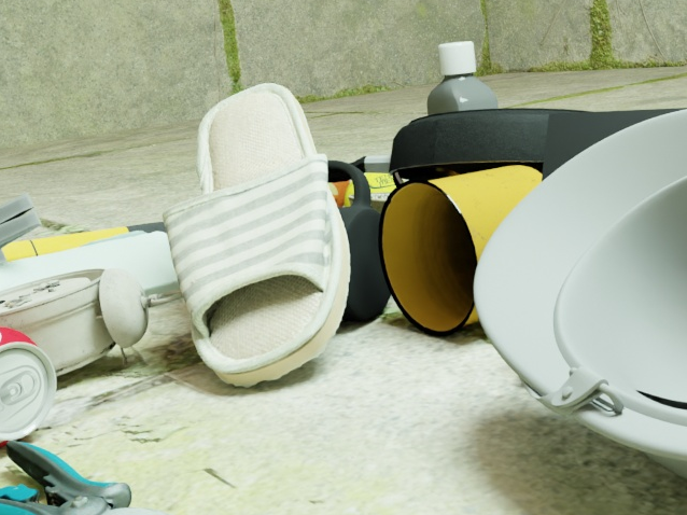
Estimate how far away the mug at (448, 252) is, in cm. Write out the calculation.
Edge pixels: (458, 174), (458, 330)
True size ≈ 10.4 cm
Size in the image = 330 - 174 = 156 px
Focal length ≈ 990 px
Depth = focal length * true size / size in the image = 990 * 10.4 / 156 = 66.0 cm
